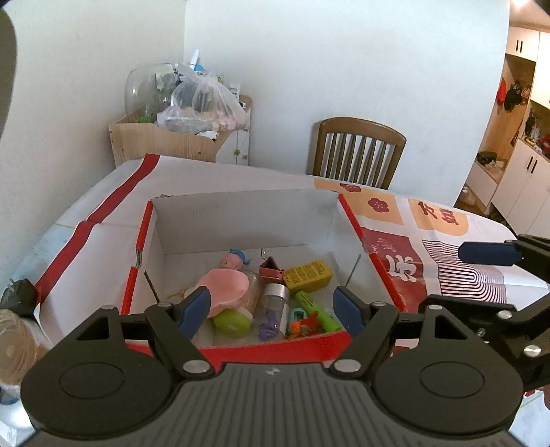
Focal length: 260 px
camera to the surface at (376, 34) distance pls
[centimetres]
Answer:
It's roughly 81.2 cm from the lens.
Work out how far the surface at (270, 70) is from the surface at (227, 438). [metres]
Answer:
I'd say 1.211 m.
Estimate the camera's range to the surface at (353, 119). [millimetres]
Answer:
1054 mm, roughly.
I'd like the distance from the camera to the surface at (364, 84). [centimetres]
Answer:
The depth is 97.5 cm.
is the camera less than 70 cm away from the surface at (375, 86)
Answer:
no
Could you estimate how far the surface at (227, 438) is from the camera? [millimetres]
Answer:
That's 36 mm.
